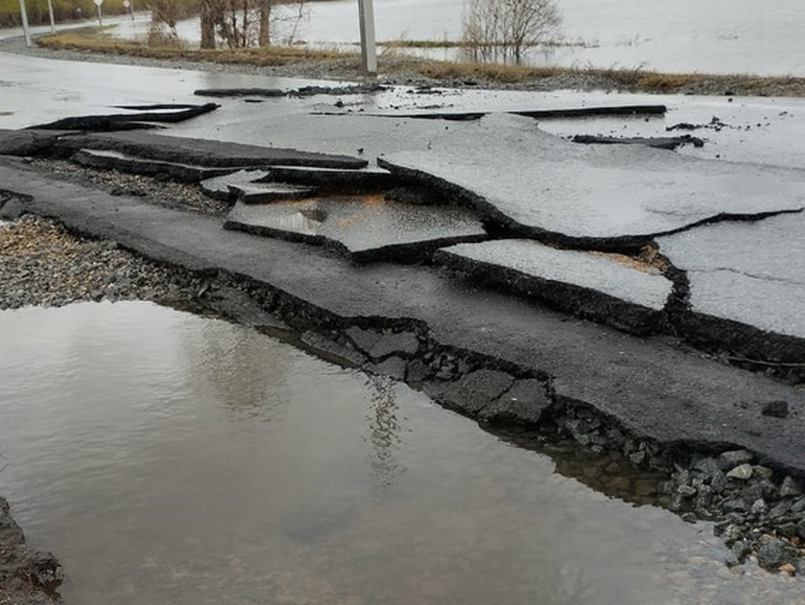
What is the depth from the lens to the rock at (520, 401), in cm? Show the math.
Edge pixels: (488, 421), (537, 380)
Physical size across the view ~ 31.4 cm
Size in the image = sqrt((537 - 488)**2 + (421 - 380)**2) = 64 px
Focal length ~ 790 px
Depth = focal length * physical size / size in the image = 790 * 31.4 / 64 = 387.6 cm
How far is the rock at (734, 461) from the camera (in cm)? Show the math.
Edge pixels: (718, 464), (749, 453)
Physical size across the view ~ 13.6 cm
Size in the image = sqrt((749 - 718)**2 + (464 - 453)**2) = 33 px
Depth = focal length * physical size / size in the image = 790 * 13.6 / 33 = 325.6 cm
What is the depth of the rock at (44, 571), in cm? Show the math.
Edge pixels: (46, 552), (47, 590)
Physical size across the view ~ 13.8 cm
Size in the image = sqrt((47 - 46)**2 + (590 - 552)**2) = 38 px
Depth = focal length * physical size / size in the image = 790 * 13.8 / 38 = 286.9 cm
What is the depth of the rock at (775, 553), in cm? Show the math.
Edge pixels: (755, 553), (795, 553)
Physical size across the view ~ 14.3 cm
Size in the image = 795 - 755 = 40 px
Depth = focal length * physical size / size in the image = 790 * 14.3 / 40 = 282.4 cm
